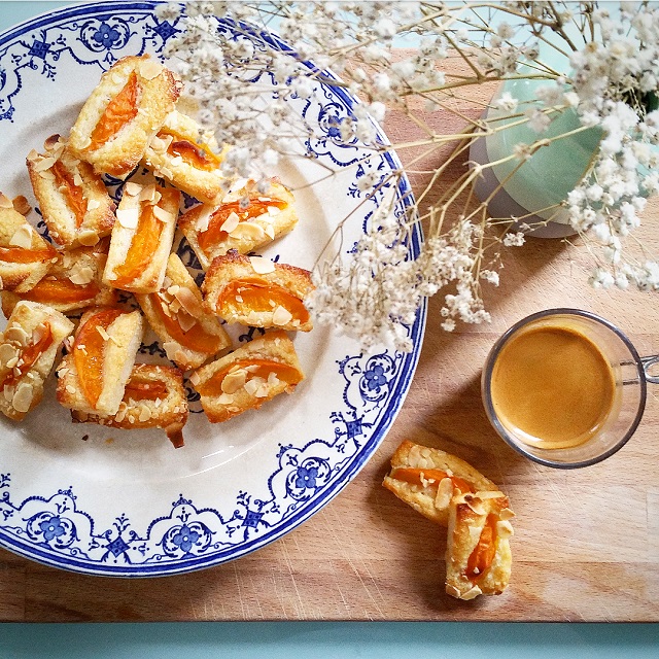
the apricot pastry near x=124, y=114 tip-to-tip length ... 5.1 centimetres
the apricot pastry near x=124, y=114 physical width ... 3.1 centimetres
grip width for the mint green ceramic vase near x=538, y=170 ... 6.1 centimetres
